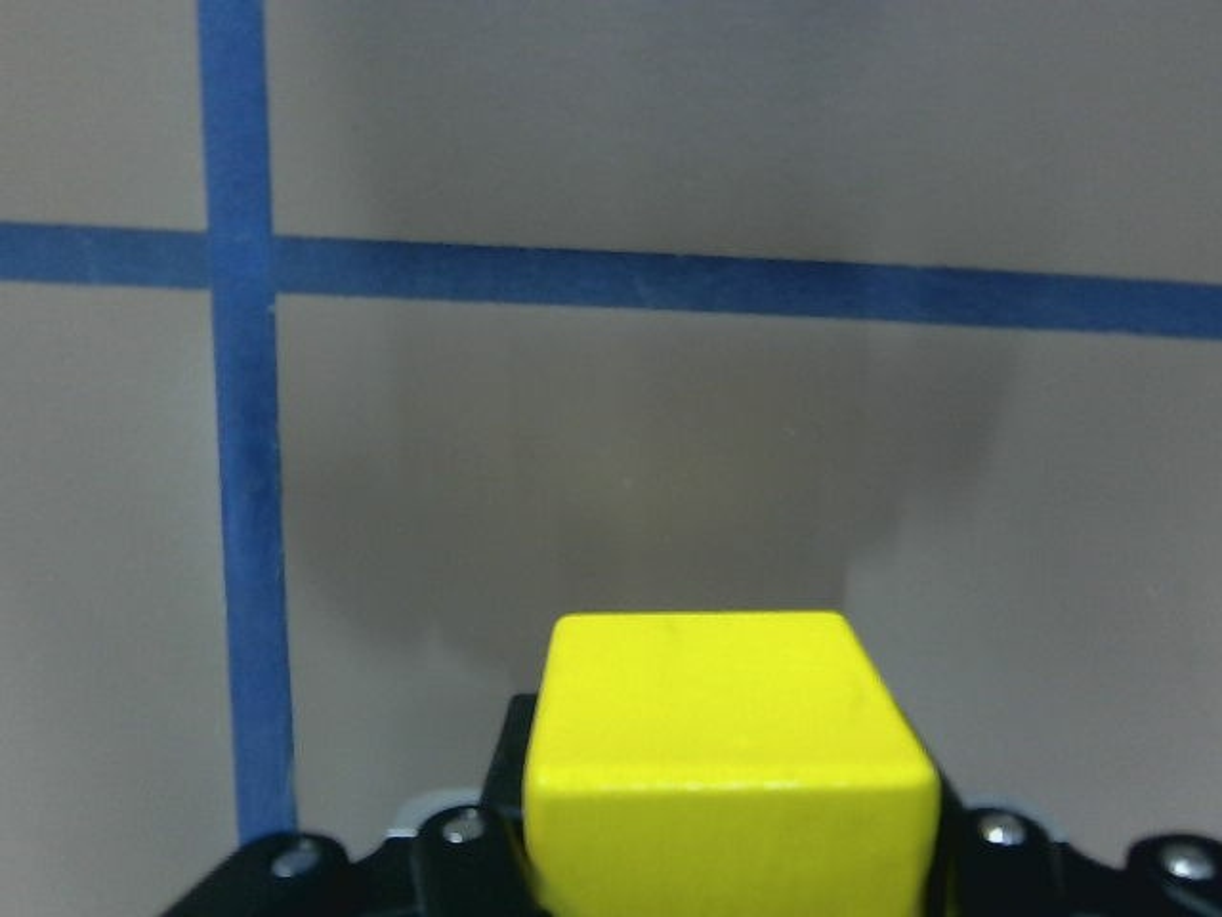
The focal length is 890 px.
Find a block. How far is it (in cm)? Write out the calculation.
Position in the image: (728, 765)
Edges: (527, 764), (932, 764)
Size in the image = 932 - 527 = 405 px
Physical size ≈ 4.9 cm
Distance from the camera = focal length × physical size / size in the image = 890 × 4.9 / 405 = 10.8 cm
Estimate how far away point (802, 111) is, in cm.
15.9
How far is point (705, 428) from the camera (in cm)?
17.2
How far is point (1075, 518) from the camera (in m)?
0.180
